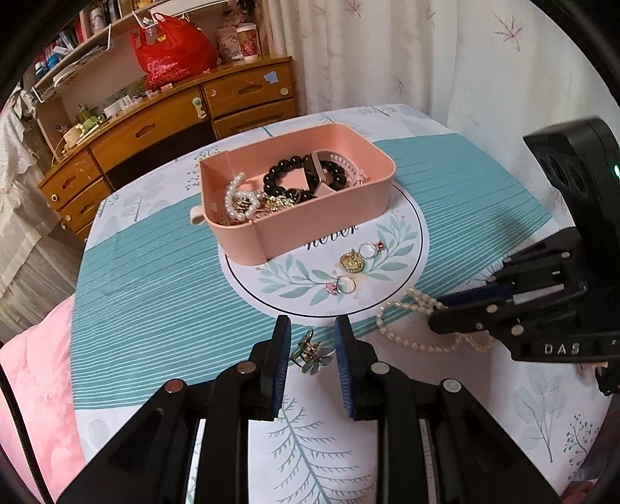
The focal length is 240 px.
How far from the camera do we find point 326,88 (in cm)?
60.5

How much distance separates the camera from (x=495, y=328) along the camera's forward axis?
0.321 ft

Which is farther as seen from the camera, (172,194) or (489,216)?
(172,194)

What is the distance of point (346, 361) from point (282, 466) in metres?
0.10

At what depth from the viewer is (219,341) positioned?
0.17 meters

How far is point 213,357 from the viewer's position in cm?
15.9

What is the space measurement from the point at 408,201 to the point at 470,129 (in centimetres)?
26.1

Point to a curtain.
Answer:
(426, 58)

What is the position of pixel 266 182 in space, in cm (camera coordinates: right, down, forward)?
(-4.5, -8.6, 24.2)

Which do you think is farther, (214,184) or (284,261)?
(214,184)

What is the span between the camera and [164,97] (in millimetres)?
563

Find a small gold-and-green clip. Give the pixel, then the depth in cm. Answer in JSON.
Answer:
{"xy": [310, 353], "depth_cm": 15.5}

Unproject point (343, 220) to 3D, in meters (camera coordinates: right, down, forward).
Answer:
(0.030, -0.037, 0.205)

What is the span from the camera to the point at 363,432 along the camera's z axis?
12.3cm

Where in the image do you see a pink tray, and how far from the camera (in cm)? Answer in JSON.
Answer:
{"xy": [322, 221], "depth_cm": 19.5}

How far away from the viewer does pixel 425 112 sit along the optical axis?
1.340 ft

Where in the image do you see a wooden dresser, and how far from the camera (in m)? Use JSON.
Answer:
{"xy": [174, 116], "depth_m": 0.639}

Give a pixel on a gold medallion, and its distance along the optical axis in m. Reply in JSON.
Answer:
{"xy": [352, 262], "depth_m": 0.193}

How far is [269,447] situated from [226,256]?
0.16 metres

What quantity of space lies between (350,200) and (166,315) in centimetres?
18.7

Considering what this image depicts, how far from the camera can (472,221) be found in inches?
8.35

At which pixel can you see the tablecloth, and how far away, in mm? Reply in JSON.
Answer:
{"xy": [155, 295], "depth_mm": 192}

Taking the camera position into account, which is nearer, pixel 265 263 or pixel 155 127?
pixel 265 263
